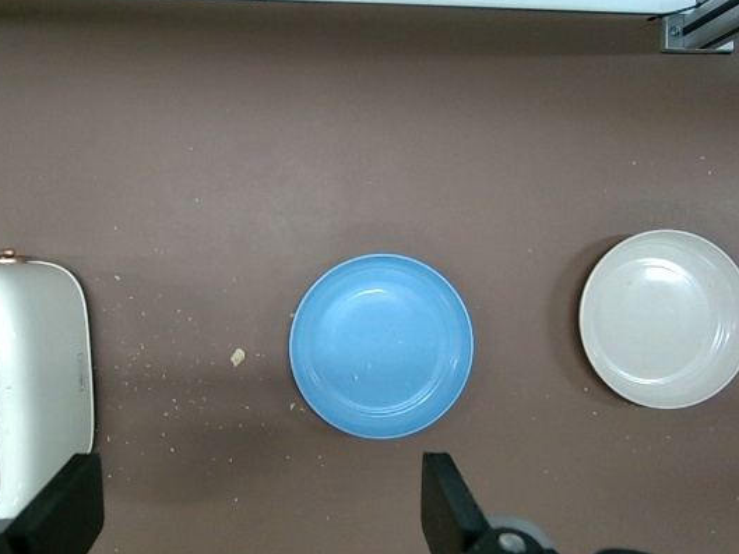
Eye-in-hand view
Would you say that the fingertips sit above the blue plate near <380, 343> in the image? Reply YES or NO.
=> NO
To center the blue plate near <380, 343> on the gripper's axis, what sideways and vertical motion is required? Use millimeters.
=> Right 100 mm, down 68 mm
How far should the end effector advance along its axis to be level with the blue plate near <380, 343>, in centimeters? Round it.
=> 43 cm
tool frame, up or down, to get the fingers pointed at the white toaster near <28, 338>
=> Down
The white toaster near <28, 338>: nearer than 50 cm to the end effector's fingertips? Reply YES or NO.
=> YES
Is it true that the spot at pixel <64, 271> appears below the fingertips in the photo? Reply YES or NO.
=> NO
